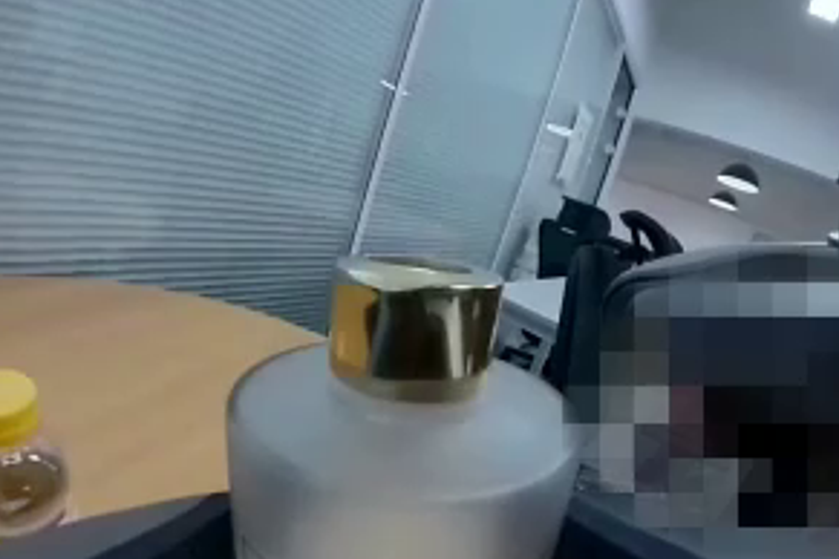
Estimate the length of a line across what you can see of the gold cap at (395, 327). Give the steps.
True size: about 2.4 cm
Endpoints: (331, 318), (491, 341)
Apparent size = sqrt((491 - 331)^2 + (341 - 318)^2) = 162 px
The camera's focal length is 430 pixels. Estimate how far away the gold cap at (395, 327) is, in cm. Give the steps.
Distance = focal length * true size / apparent size = 430 * 2.4 / 162 = 6.4 cm
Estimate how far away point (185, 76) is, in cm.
70.1
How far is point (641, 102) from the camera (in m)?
3.37
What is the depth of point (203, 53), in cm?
70.6
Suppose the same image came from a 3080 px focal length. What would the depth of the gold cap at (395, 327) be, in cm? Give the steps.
Distance = focal length * true size / apparent size = 3080 * 2.4 / 162 = 45.6 cm
